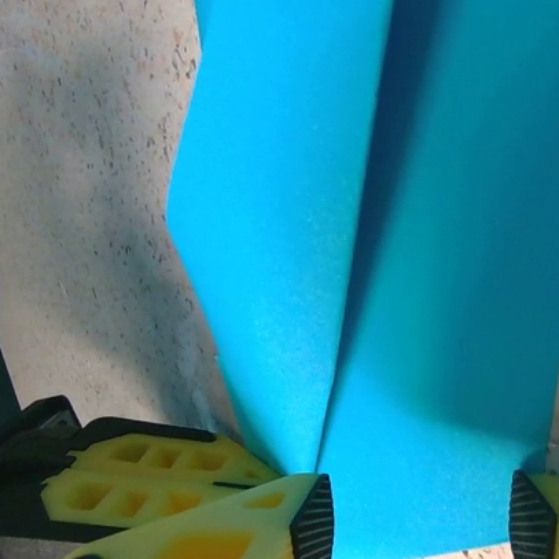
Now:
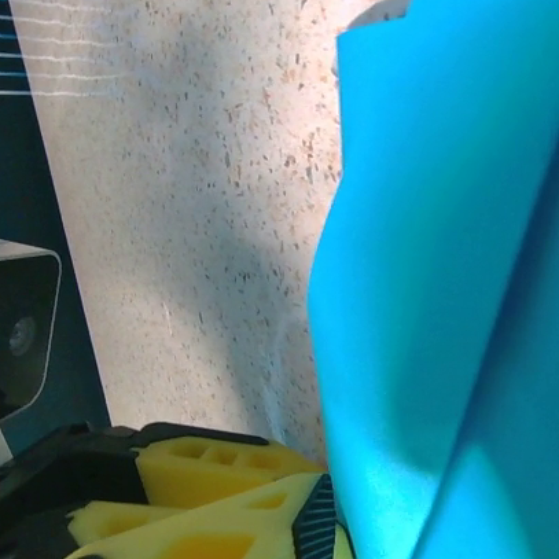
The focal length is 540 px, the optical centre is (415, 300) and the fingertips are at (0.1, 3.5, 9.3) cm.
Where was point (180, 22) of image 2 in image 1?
[46, 11]
